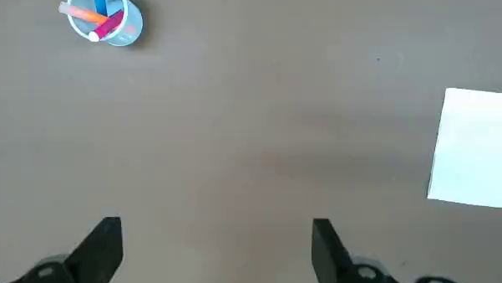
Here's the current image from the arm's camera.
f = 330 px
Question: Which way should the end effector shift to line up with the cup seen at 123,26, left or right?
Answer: left

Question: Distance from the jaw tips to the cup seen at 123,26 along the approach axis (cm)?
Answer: 34.7

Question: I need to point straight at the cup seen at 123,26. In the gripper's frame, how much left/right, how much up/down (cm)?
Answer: left by 16.7 and up by 14.4

